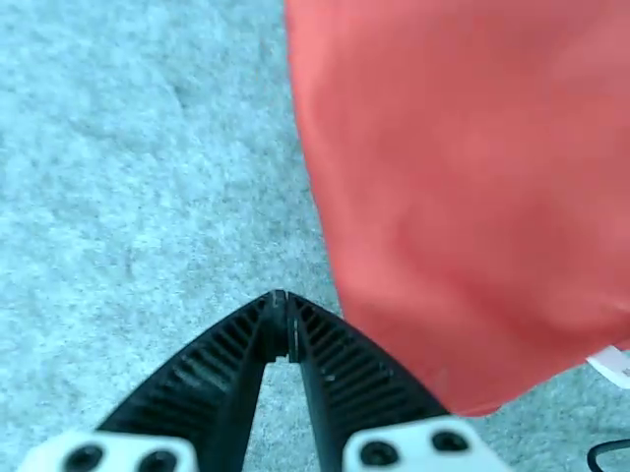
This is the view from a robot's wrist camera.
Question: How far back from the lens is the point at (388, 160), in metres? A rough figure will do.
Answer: Around 0.16 metres.

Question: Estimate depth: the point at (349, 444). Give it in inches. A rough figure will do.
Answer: Approximately 3 inches.

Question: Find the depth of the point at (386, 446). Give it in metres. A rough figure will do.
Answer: The camera is 0.07 metres from the point at (386, 446).

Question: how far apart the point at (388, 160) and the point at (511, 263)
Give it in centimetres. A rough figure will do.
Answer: That's roughly 6 centimetres.

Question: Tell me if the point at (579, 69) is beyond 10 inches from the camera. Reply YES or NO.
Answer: NO

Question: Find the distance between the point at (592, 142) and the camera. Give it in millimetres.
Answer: It's roughly 163 millimetres from the lens.

